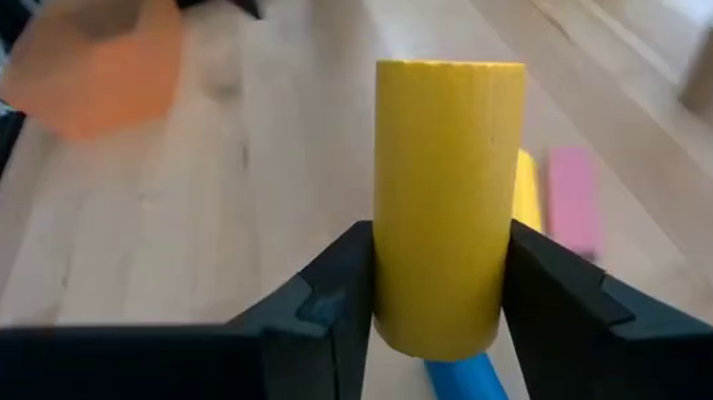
Query: Judging by the image, how wide do you think the yellow cylinder is?
Result: It measures about 2.9 centimeters.
Query: Could you tell me how long the yellow cylinder is in the real world?
Result: I make the yellow cylinder about 6.1 centimeters.
